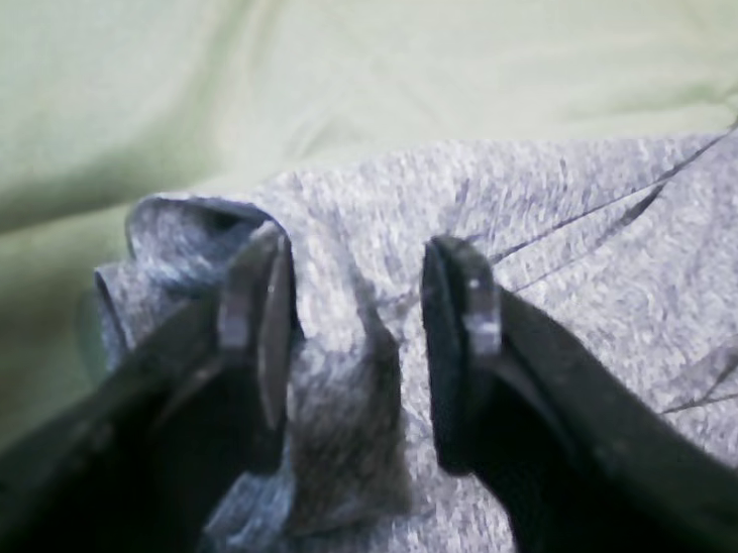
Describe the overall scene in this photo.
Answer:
A heathered grey fabric item with folds and creases lies on a pale green, cloth-like surface. Two dark gripper fingers reach in from the bottom of the view, and part of the fabric is bunched up near the left one.
Pixel column 514, row 113 further away than pixel column 89, row 5? (Y/N)
Answer:
Y
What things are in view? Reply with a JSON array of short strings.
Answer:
["heathered grey fabric item", "pale green cloth-like surface", "two dark gripper fingers"]
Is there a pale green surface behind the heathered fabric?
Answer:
Yes, a pale green surface is visible behind the fabric.
How far from the camera would you say the T-shirt at column 718, row 278 is? Reply in plain English.
Answer:
The depth is 18.8 centimeters.
farther from camera: pixel column 571, row 411 or pixel column 655, row 274? Reply in plain English.
Answer:
I think pixel column 655, row 274.
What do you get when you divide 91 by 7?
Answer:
Dividing 91 by 7 gives 13.
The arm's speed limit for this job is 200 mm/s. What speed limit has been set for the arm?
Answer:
The arm's speed limit is 200 mm/s.
